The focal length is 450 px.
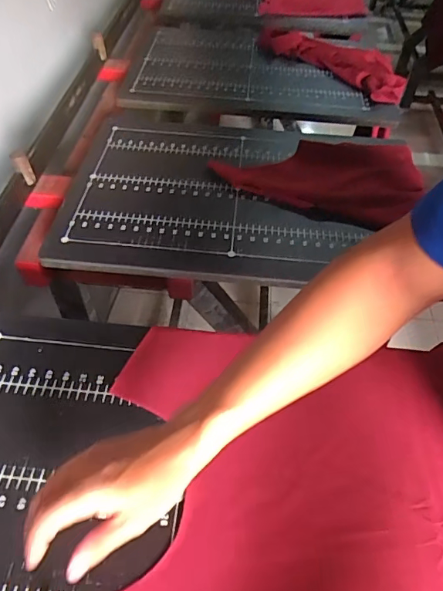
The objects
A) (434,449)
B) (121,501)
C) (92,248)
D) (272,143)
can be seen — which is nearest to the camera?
(121,501)

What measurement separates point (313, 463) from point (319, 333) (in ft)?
0.532

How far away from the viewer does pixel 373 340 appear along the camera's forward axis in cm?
38.8

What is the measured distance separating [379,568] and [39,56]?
1374mm

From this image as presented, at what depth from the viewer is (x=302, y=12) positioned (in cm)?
141.3

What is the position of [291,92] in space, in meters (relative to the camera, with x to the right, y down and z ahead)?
(0.160, -0.465, 1.020)

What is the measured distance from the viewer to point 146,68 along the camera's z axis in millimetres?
1065

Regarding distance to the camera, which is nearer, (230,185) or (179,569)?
(179,569)

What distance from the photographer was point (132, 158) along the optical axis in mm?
829

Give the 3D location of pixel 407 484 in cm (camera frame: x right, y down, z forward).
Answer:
(19.0, 19.2, 45.4)

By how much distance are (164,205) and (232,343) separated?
12.32 inches

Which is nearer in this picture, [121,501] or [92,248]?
[121,501]

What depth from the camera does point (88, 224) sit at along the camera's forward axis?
0.695 meters

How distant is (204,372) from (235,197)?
0.355 m

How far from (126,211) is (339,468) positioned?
1.636 feet

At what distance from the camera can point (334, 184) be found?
0.772 metres

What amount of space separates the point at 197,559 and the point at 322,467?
5.89 inches

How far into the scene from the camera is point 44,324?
0.566 meters

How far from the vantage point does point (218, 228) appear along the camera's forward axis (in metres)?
0.701

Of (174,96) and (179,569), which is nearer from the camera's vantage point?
(179,569)

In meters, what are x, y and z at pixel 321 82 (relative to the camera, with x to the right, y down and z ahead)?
(0.237, -0.505, 1.055)

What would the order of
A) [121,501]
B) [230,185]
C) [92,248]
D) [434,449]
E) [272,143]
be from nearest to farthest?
[121,501] → [434,449] → [92,248] → [230,185] → [272,143]

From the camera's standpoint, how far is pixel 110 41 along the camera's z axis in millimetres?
1186
